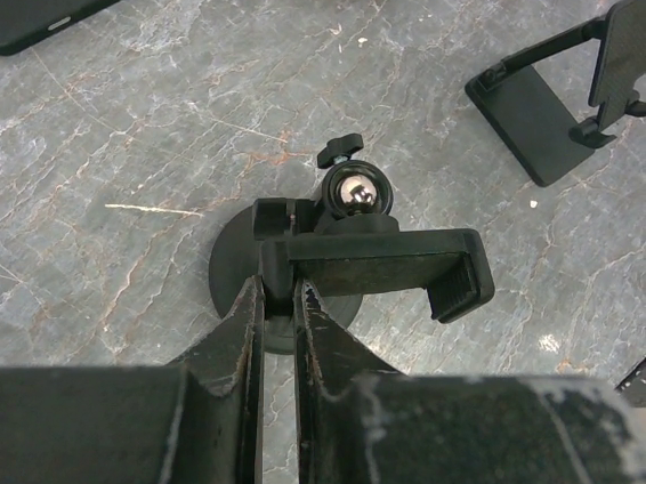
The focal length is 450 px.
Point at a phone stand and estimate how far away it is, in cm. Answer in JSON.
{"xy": [527, 115], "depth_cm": 38.8}
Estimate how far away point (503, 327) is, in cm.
34.4
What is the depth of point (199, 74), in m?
0.357
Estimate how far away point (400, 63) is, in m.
0.391
